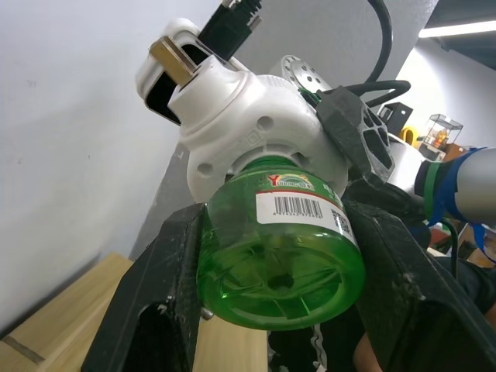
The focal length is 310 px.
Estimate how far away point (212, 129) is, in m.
0.108
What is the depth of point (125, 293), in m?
0.060
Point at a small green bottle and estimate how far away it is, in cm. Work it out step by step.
Position in the image: (281, 263)
Edge pixels: (202, 234), (359, 254)
Span in the image = sqrt((359 - 202)**2 + (254 - 234)**2) = 158 px
Real span ~ 3.8 cm
Depth = focal length * real span / span in the image = 310 * 3.8 / 158 = 7.5 cm
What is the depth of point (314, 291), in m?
0.080
